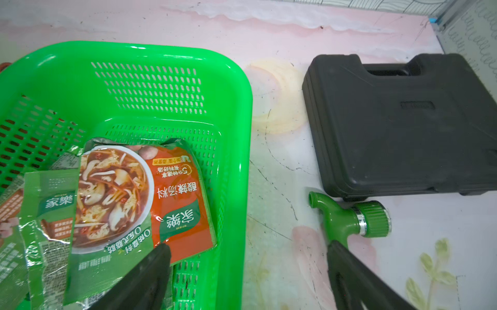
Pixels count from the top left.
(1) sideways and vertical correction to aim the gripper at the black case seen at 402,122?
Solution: right 0.188m; up 0.024m
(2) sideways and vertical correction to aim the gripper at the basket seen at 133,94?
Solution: left 0.156m; up 0.047m
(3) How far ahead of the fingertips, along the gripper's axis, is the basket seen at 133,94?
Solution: around 0.181m
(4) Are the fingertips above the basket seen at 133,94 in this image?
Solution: no
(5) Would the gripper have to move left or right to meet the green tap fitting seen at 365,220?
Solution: right
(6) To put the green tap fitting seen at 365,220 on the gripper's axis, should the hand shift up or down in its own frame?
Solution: down
